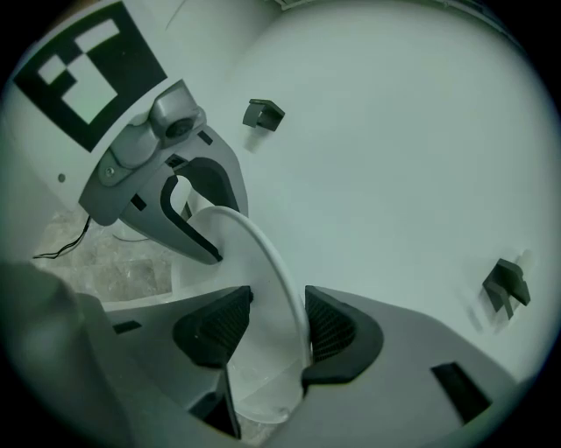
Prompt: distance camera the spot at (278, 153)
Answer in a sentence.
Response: In this image, the depth of the spot at (278, 153) is roughly 53.5 centimeters.

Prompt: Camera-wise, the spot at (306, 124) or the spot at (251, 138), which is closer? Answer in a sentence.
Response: Of the spot at (251, 138) and the spot at (306, 124), the one nearer the lens is the spot at (306, 124).

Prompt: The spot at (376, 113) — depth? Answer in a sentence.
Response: From where the picture was taken, the spot at (376, 113) is about 29.6 centimeters away.

